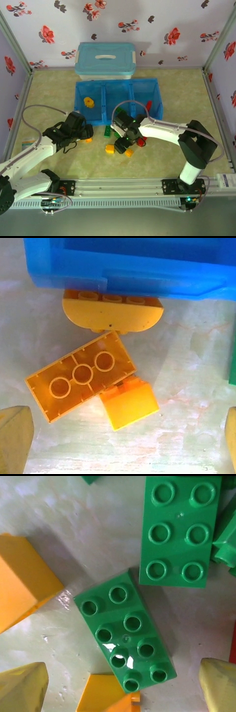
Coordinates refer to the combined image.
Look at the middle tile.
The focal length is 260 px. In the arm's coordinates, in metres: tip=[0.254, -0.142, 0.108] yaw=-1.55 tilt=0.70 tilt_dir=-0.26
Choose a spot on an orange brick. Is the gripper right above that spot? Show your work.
Orange brick: pixel (81, 376)
Where the gripper would land: (103, 386)
Gap right in the image ≈ -0.014 m
Gap up in the image ≈ 0.006 m
Image right, in the arm's axes = (cos(yaw), sin(yaw)) = (cos(-1.55), sin(-1.55)) = (0.021, -1.000)
Image up, in the arm's axes = (-sin(yaw), cos(yaw)) = (1.000, 0.021)
Move = gap right * image right + gap up * image up = -0.014 * (0.021, -1.000) + 0.006 * (1.000, 0.021) = (0.006, 0.014) m
Target = tip + move = (0.254, -0.142) + (0.006, 0.014) = (0.260, -0.128) m
Length of the move = sqrt(0.006^2 + 0.014^2) = 0.015 m
Lined up (within 0.02 m)? 0.015 < 0.02, so yes
